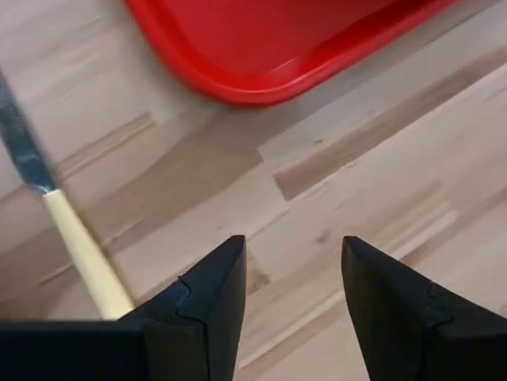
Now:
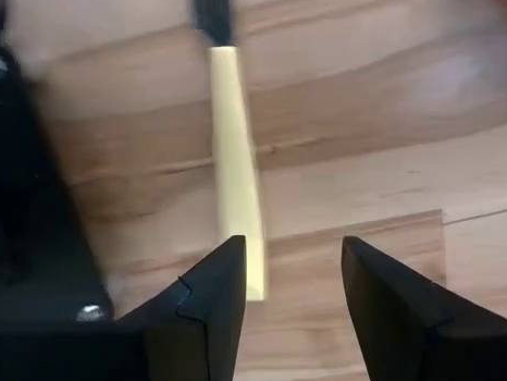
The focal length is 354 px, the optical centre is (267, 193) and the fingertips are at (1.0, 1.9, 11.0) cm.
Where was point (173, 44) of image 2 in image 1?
[18, 199]
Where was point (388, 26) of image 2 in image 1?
[152, 142]
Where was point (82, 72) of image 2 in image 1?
out of view
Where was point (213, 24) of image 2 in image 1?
[40, 179]
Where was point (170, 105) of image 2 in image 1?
[29, 238]
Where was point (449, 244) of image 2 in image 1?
[257, 252]
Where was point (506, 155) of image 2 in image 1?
[260, 186]
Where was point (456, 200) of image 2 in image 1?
[246, 224]
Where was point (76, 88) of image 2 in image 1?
out of view
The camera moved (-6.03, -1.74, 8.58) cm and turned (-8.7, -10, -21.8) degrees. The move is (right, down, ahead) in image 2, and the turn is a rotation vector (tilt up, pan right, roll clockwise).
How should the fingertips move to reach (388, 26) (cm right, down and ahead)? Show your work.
Match in image 1: (152, 142)
Lens distortion: small
Corrected for the turn = (152, 142) rotated by (8.7, 10, 21.8) degrees = (250, 61)
Disparity in x = 250 − 388 = -138 px
Pixels from centre = 250 − 267 = -17 px
Depth = (focal length × move right − pixels from centre × move ahead) / disparity = (354 × (-6.03) − (-17) × 8.58) / (-138) = (-2134.62 − (-145.86)) / (-138) = -1988.76 / (-138) = 14.4 cm
Right of the camera = (x − centre x) × depth / focal length = (388 − 267) × 14.4 / 354 = 4.9 cm
Down from the camera = (y − centre y) × depth / focal length = (26 − 193) × 14.4 / 354 = -6.8 cm
Offset = (right, down, depth) − fingertips = (4.9, -6.8, 14.4) − (1.0, 1.9, 11.0) = (3.9, -8.7, 3.4) cm
If I closed now, would that point be between the fingertips? no
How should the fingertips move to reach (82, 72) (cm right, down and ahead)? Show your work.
Match in image 1: out of view, so can't triangulate
Depth by eye ≈ 14.8 cm
Right of the camera = (x − centre x) × depth / focal length = (82 − 267) × 14.8 / 354 = -7.7 cm
Down from the camera = (y − centre y) × depth / focal length = (72 − 193) × 14.8 / 354 = -5.1 cm
Offset = (right, down, depth) − fingertips = (-7.7, -5.1, 14.8) − (1.0, 1.9, 11.0) = (-8.7, -7.0, 3.8) cm
If I closed now, would that point be between the fingertips? no
